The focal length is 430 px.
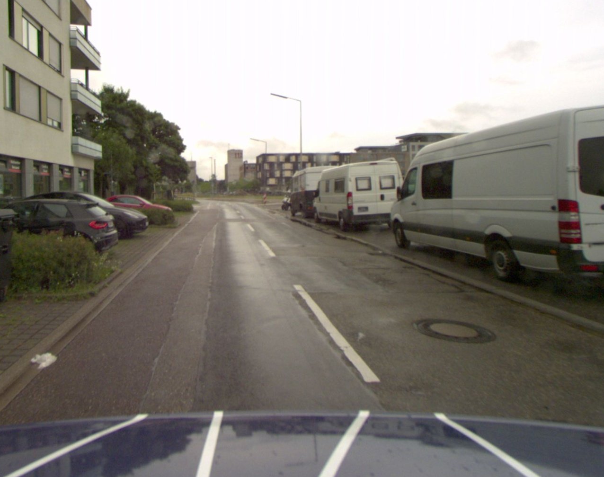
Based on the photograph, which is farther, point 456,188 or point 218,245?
point 218,245

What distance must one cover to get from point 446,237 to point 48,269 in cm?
758

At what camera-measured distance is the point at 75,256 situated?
21.7ft

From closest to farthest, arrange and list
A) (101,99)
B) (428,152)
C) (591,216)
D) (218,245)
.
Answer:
(591,216), (428,152), (218,245), (101,99)

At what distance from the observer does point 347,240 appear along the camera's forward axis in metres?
14.7

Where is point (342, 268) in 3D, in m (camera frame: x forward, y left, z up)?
(9.64, -0.73, -0.61)

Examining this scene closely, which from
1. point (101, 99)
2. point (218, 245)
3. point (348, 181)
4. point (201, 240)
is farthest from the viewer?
point (101, 99)

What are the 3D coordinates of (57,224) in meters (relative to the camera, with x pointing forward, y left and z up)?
(8.63, 5.40, 0.27)

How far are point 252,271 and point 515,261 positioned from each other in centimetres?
436

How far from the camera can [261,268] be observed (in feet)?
30.1

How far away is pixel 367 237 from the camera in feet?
50.0

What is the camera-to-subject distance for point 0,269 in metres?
5.42

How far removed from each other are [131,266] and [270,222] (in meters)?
12.1

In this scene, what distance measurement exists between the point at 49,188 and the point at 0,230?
21056 mm

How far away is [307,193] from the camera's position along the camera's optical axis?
22959mm

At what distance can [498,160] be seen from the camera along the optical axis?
25.3ft

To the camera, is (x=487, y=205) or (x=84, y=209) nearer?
(x=487, y=205)

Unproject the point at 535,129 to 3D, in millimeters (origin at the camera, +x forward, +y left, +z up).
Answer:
(6927, -3252, 1611)

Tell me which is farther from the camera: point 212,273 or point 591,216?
point 212,273

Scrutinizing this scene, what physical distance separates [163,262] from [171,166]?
170ft

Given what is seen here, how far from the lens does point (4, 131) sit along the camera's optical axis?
16.9 meters

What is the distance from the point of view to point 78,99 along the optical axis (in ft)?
83.5

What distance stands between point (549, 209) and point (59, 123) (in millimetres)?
26254
